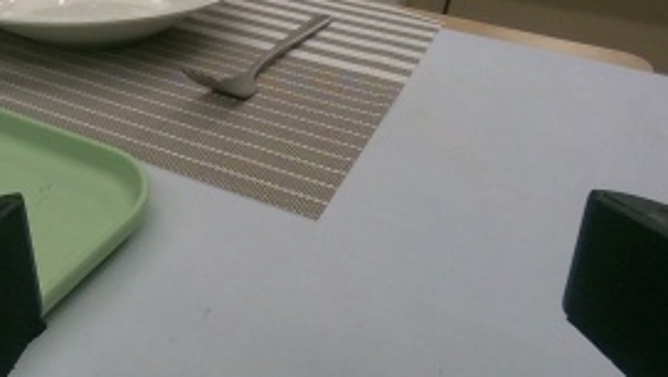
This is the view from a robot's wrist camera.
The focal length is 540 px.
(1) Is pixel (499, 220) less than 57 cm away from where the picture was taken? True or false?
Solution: True
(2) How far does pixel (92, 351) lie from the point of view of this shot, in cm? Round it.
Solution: 16 cm
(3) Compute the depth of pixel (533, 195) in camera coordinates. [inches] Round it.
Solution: 10 in
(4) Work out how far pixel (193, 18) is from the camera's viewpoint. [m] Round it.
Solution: 0.40 m
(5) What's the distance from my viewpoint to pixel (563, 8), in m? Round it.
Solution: 1.48 m
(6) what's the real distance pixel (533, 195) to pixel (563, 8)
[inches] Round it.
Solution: 55 in
